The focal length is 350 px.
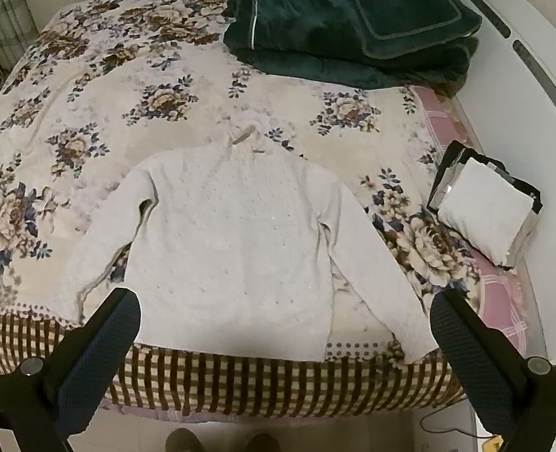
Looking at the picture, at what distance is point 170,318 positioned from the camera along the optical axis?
2.119 ft

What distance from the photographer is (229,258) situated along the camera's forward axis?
710 mm

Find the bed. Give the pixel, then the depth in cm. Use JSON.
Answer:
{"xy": [108, 101], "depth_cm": 93.3}

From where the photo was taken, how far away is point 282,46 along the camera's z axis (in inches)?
37.55

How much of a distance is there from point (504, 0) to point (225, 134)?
0.97m

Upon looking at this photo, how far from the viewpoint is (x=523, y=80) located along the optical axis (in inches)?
28.85

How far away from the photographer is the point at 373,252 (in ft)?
2.40

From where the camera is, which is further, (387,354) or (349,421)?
(349,421)

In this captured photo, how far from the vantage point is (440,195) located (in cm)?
78.2

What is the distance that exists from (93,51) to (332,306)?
1.19 m

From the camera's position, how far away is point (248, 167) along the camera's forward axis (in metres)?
0.83

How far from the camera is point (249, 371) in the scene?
0.61 meters

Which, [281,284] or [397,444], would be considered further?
[397,444]

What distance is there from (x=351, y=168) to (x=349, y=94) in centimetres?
28.3

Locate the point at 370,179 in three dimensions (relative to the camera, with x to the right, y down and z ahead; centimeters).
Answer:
(23.3, -11.6, 85.2)

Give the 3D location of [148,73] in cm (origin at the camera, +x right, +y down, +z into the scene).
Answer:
(-42.6, -48.3, 99.1)

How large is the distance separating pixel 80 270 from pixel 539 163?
1151 millimetres
